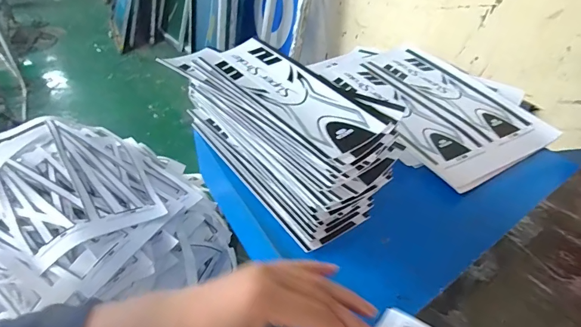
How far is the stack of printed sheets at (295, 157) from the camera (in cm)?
46.4
